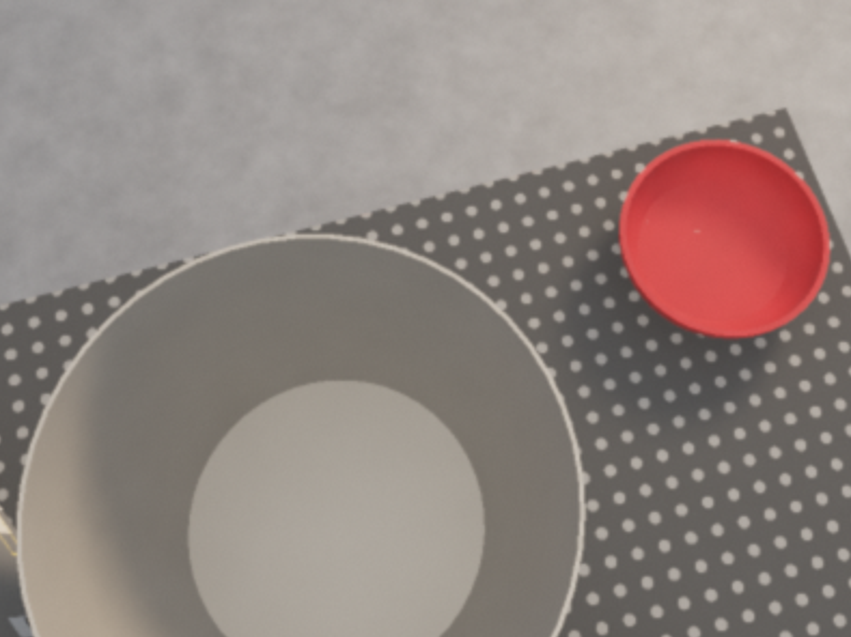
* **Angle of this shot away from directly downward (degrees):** 16
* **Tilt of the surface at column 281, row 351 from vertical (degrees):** 17
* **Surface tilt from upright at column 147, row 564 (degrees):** 16
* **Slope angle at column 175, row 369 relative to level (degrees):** 79
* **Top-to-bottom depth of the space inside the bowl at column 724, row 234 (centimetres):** 2.3
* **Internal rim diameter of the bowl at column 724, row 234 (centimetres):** 10.9
